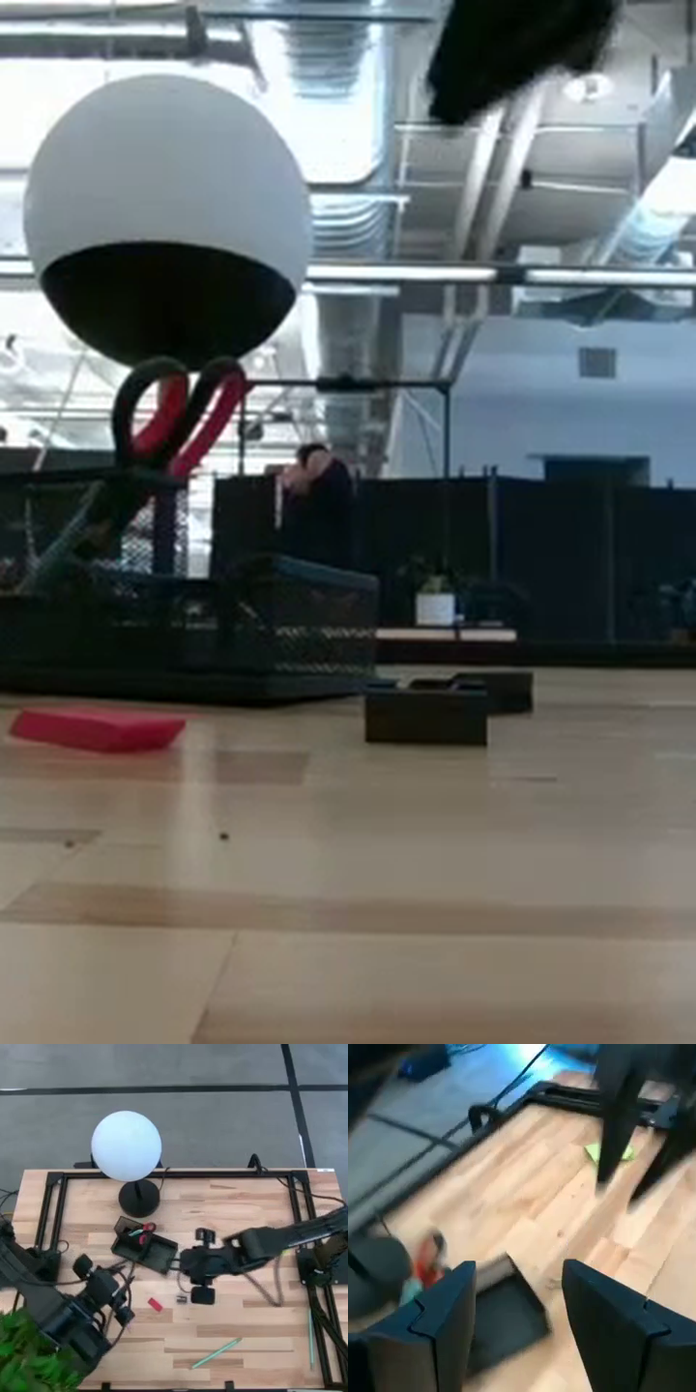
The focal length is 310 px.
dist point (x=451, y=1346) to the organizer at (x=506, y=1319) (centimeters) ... 36
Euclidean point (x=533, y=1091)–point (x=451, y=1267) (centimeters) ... 53
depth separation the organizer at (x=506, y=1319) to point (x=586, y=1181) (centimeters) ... 17
